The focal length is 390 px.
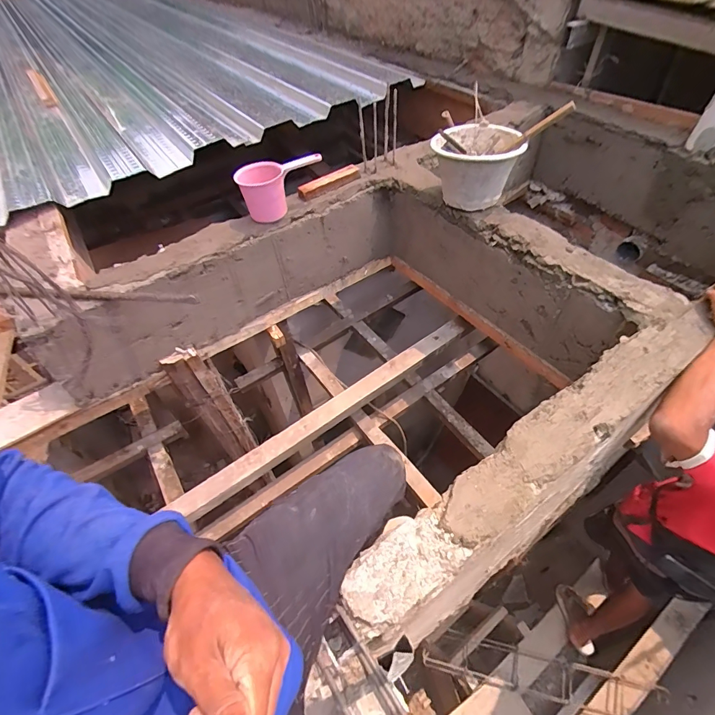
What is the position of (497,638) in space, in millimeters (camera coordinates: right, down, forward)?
(615, 1230, 1723)

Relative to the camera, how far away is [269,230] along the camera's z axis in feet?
4.021

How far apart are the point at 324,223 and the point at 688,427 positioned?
1085 millimetres

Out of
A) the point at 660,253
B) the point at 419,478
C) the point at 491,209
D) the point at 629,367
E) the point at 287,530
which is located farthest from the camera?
the point at 660,253

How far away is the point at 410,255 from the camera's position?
1.517 metres

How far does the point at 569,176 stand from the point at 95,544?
189.9 cm

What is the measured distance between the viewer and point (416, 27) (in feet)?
6.206

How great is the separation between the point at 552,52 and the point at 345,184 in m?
1.037

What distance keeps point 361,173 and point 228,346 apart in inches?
29.04

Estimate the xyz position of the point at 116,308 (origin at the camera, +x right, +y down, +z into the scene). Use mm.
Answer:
(-638, -130, 1041)

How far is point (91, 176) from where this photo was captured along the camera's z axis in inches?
75.33

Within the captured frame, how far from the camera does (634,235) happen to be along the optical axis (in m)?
1.490

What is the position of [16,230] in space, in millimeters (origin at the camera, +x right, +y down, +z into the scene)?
(-1183, -440, 1365)

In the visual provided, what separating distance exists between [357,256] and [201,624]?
1303 mm

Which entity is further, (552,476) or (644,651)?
(644,651)

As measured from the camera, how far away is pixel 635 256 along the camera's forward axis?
151.5 cm

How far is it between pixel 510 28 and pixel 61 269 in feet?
6.241

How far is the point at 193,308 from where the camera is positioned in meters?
1.195

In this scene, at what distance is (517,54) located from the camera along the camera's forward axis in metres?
1.610

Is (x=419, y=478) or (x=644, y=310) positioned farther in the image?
(x=419, y=478)

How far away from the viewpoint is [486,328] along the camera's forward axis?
135.3 centimetres

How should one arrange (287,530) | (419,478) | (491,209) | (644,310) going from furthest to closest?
1. (419,478)
2. (491,209)
3. (644,310)
4. (287,530)

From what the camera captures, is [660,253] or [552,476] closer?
[552,476]
